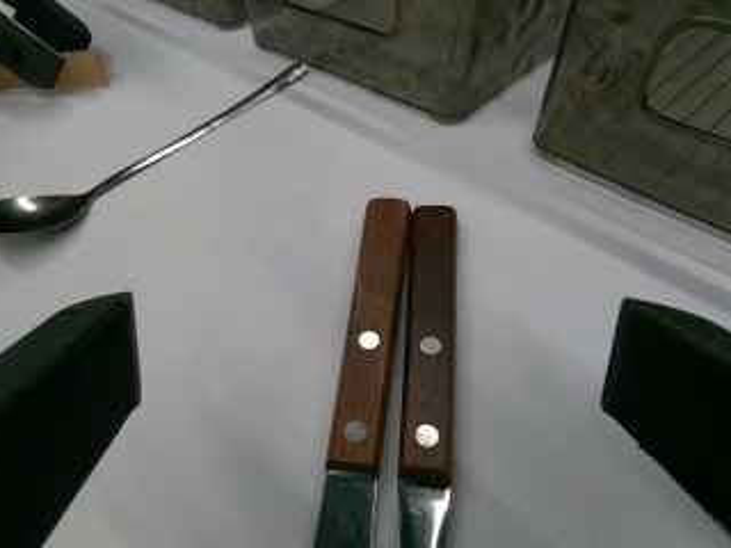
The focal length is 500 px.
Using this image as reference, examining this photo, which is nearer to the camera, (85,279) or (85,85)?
(85,279)

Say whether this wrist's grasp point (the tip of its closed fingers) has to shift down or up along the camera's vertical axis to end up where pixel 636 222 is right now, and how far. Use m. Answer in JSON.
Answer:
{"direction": "up", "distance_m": 0.025}

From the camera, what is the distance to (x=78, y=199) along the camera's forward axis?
7.84 inches

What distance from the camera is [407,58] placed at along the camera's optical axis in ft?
0.722

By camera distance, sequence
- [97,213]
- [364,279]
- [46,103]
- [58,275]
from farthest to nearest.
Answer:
[46,103], [97,213], [58,275], [364,279]

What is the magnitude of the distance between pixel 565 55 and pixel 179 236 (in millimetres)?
156

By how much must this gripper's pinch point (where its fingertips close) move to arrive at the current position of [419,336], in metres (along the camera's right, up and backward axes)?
(0.017, -0.011, -0.030)

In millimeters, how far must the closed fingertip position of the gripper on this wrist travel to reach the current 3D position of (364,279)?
43

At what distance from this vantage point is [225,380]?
5.76 inches

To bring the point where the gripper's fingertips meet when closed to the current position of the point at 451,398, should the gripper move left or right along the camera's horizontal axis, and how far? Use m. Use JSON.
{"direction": "right", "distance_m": 0.024}

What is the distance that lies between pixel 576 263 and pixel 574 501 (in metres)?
0.078

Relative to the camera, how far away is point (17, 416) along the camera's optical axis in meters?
0.055

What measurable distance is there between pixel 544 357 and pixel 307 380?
0.069 meters

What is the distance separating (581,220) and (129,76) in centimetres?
25.3

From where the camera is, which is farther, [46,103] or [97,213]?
[46,103]

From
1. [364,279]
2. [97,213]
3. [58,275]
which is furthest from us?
[97,213]

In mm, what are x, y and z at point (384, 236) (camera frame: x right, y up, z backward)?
(6, 12, -166)

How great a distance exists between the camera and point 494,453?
0.131 meters

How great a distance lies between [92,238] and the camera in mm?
189

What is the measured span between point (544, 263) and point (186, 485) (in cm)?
13.0

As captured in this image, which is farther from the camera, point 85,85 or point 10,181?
point 85,85

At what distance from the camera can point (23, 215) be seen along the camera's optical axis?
0.608 ft

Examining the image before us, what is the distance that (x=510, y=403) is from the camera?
0.459ft

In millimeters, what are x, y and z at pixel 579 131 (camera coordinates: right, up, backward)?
(79, 54, -194)

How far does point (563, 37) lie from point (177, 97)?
0.188 metres

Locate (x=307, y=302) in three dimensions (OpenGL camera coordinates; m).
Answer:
(-0.020, -0.010, -0.165)

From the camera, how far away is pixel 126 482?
127 millimetres
